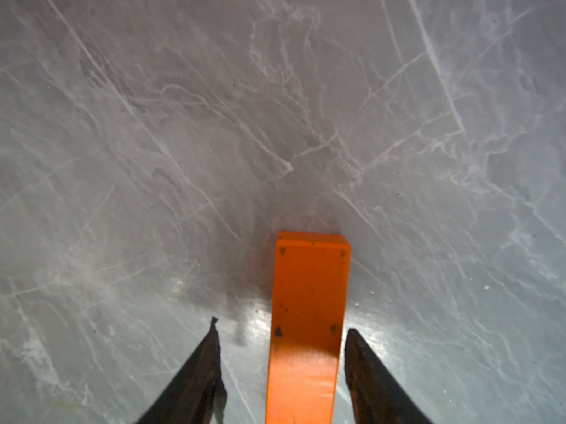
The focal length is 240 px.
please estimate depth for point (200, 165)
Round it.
10 centimeters
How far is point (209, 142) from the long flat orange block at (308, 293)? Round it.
7 centimeters
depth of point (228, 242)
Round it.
11 centimeters
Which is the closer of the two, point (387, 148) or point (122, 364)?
point (387, 148)
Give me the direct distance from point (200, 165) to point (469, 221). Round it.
12 centimeters
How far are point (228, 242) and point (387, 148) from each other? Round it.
8 centimeters
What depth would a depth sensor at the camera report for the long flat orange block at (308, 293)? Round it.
9 centimeters
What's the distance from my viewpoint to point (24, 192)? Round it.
11 centimeters
